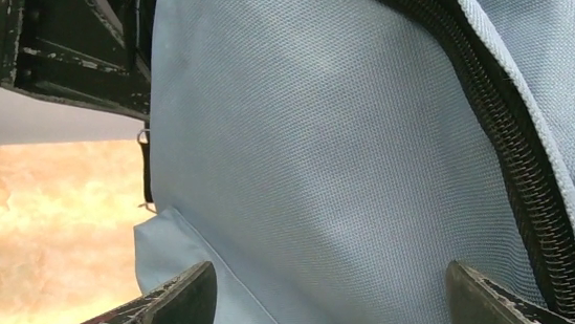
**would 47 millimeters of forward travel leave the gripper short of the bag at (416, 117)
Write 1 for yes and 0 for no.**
0

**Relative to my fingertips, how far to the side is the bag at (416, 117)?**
27 millimeters right

